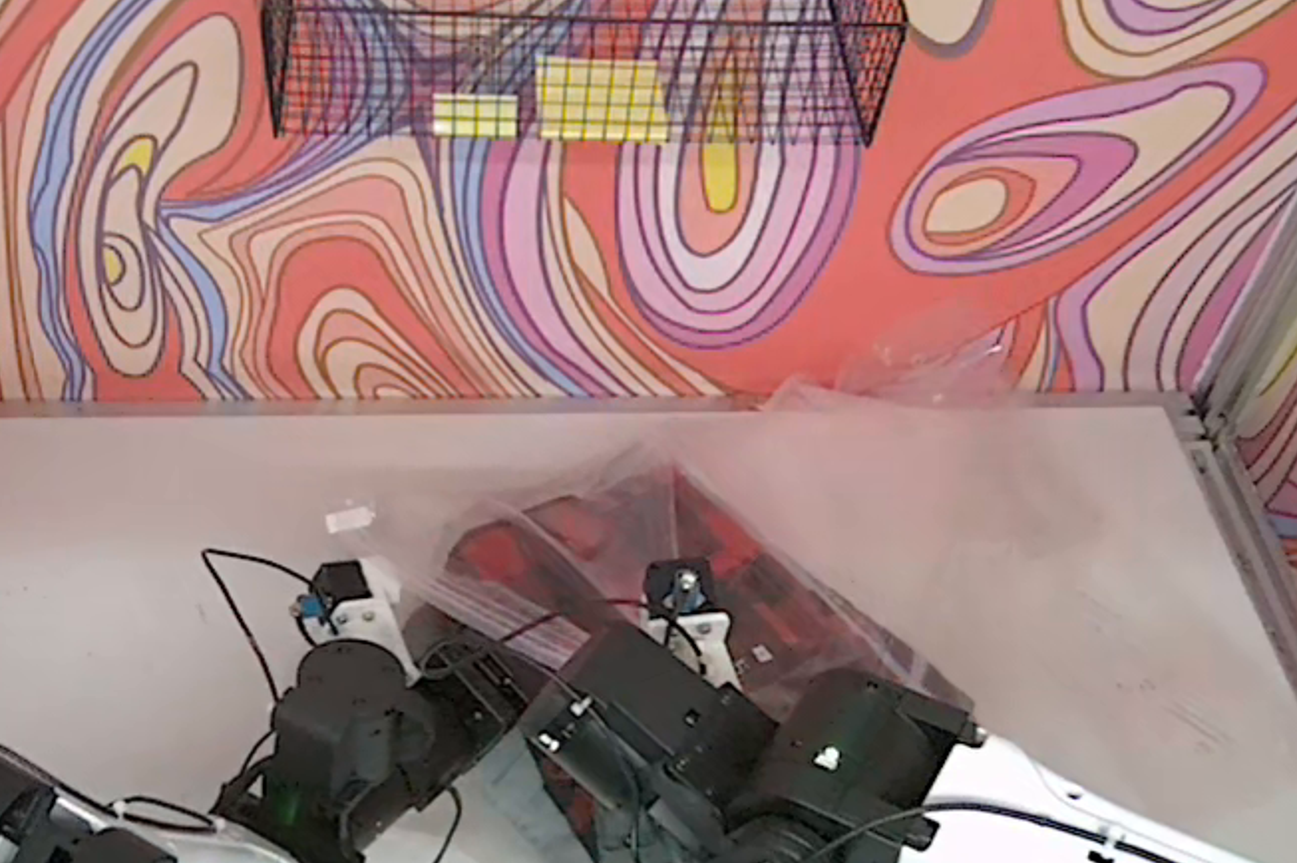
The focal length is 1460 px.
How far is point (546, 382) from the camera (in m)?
1.260
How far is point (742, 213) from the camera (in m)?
1.143
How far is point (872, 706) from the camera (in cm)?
56.0
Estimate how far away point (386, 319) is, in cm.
120.6
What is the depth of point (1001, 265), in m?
1.173
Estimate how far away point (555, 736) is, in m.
0.592
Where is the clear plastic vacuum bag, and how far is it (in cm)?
(693, 700), 57.8 cm
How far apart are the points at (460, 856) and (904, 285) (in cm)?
63.7
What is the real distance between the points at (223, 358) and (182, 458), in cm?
9.6
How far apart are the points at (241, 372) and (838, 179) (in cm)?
51.1
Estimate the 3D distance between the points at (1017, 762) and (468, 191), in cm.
72.8
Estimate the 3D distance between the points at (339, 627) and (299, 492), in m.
0.270
